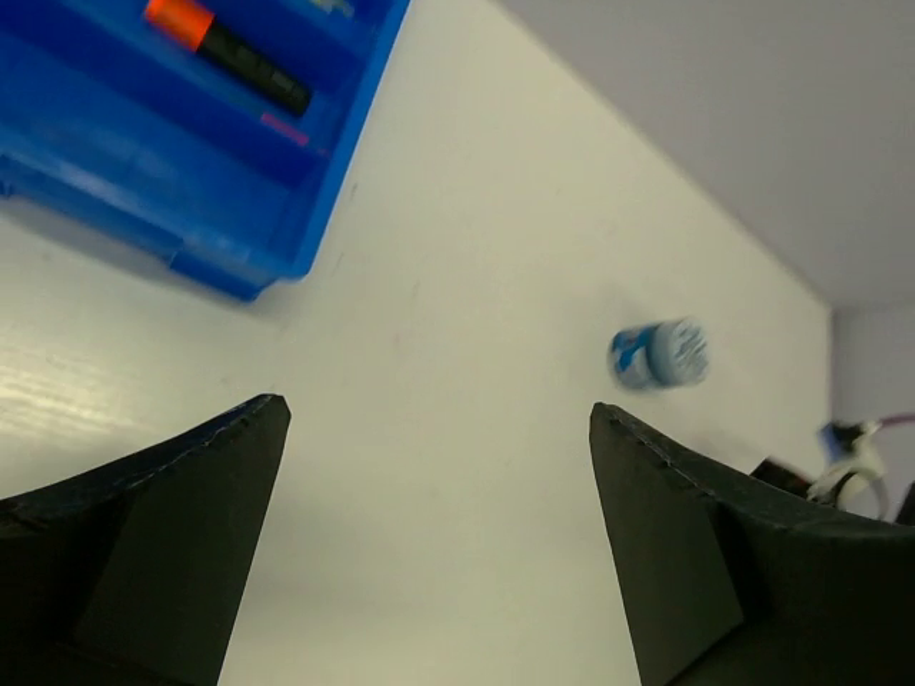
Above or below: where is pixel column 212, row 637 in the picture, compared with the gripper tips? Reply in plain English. In the picture, pixel column 212, row 637 is below the gripper tips.
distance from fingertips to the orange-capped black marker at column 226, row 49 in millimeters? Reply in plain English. The gap is 324 mm.
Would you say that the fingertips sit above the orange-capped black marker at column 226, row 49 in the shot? No.
